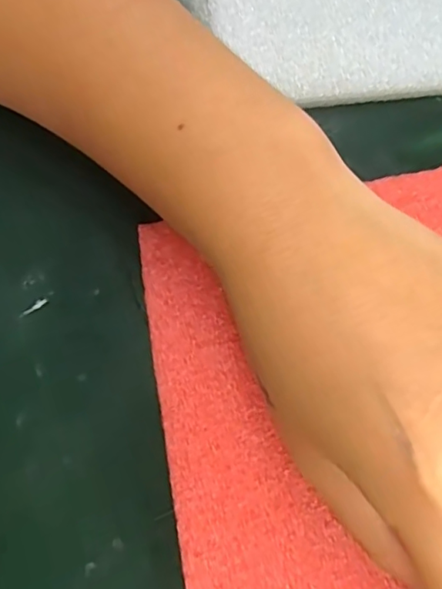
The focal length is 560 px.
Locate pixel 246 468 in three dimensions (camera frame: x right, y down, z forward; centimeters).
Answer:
(0.8, 5.0, 17.5)

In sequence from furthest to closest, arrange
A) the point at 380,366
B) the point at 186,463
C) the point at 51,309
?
the point at 51,309, the point at 186,463, the point at 380,366

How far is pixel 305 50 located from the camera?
199 millimetres

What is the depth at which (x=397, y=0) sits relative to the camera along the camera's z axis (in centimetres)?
20.2

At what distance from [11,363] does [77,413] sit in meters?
0.028

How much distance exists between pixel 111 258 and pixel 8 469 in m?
0.072

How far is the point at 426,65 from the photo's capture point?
195 mm

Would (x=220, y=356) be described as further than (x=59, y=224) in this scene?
No

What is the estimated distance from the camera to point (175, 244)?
0.621ft

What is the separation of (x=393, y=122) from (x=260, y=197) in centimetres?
9.2

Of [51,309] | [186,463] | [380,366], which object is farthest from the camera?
[51,309]

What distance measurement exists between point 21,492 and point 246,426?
72 mm

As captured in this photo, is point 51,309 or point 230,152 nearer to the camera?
point 230,152

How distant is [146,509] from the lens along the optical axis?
0.184 meters

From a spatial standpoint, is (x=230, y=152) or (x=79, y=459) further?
(x=79, y=459)

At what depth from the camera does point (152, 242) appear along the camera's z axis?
0.624ft

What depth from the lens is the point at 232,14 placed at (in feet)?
0.672

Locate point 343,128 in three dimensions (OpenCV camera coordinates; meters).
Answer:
(0.047, -0.063, 0.203)

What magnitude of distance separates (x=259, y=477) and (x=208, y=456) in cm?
1.6

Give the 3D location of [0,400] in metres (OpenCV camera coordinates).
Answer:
(-0.070, 0.032, 0.192)

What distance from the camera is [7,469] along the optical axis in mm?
188

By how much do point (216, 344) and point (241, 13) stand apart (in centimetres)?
12.7

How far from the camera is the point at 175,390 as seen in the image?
0.181m
